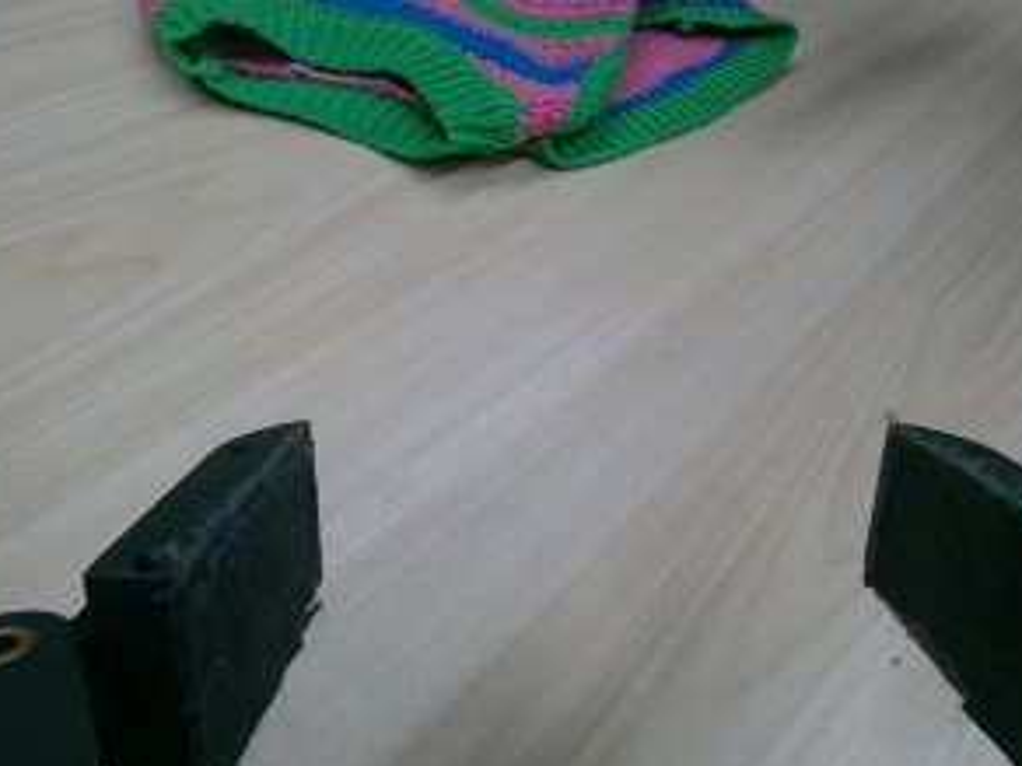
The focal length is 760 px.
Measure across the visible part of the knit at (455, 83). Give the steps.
Real size ~ 19.7 cm
Edge pixels: (208, 83), (761, 83)
Size in pixels = 761 - 208 = 553 px
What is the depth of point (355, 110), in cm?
23.5
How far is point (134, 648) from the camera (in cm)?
6.4
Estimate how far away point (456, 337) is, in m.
0.192
